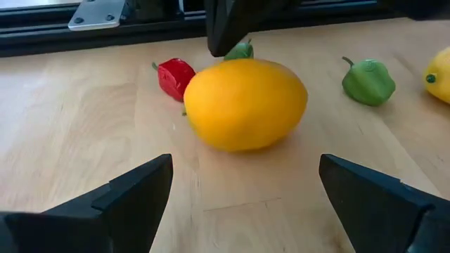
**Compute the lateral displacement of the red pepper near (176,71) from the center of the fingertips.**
Centering the tool tip on the red pepper near (176,71) calls for a sideways translation of 1.9 in left.

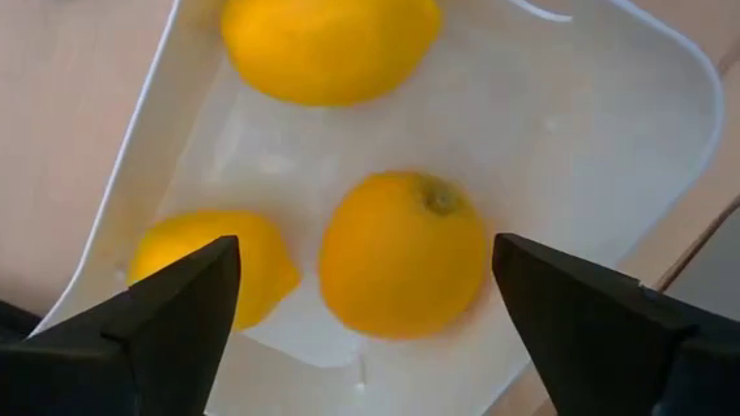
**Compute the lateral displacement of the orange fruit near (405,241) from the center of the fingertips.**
Centering the tool tip on the orange fruit near (405,241) calls for a sideways translation of 0.7 in right.

